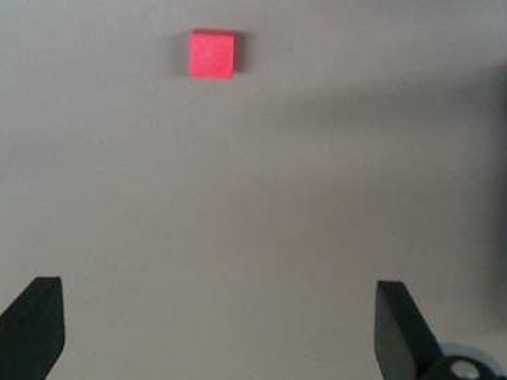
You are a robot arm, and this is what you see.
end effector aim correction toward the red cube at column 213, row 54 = left by 2 cm / up by 9 cm
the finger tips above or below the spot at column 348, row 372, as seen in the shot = above
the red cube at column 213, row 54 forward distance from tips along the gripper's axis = 27 cm
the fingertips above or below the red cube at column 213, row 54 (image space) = below
